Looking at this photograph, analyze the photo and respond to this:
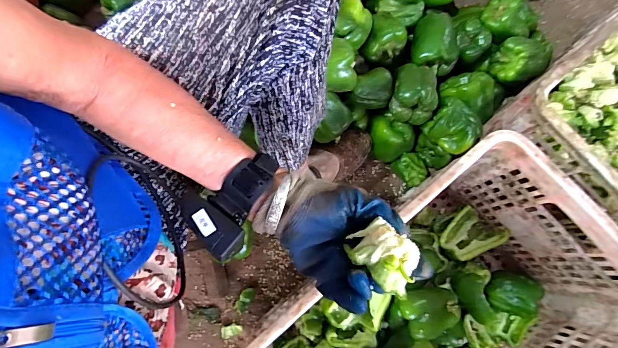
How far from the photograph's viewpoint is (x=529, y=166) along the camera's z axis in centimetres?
49.6

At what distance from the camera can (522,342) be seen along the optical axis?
63.3cm

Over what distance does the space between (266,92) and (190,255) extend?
0.42 m

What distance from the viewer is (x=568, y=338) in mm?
566

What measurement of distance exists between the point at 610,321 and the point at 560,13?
71.2 centimetres

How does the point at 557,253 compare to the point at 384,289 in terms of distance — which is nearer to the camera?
the point at 384,289

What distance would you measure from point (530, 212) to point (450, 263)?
18.1 cm

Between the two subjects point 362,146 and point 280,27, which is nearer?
point 280,27

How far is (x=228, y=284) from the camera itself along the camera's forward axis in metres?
0.69

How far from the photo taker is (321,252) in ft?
1.10

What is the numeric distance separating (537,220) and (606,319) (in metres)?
0.18

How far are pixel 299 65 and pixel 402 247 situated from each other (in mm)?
241

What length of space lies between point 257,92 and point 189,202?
15.7 cm

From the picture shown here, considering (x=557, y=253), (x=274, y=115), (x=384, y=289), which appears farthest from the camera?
(x=557, y=253)

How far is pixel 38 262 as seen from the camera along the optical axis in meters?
0.18

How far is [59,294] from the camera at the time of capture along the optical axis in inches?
7.54

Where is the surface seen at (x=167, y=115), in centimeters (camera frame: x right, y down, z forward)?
(-12.3, -5.1, 30.9)

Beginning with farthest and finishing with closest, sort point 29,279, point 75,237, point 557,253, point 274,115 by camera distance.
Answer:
1. point 557,253
2. point 274,115
3. point 75,237
4. point 29,279

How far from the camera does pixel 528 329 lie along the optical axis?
644 mm

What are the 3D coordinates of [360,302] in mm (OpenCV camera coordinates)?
(44, 109, 302)

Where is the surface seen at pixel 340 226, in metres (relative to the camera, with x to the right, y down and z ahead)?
(0.030, 0.049, 0.332)

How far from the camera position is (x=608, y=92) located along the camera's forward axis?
0.61m

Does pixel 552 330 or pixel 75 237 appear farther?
pixel 552 330
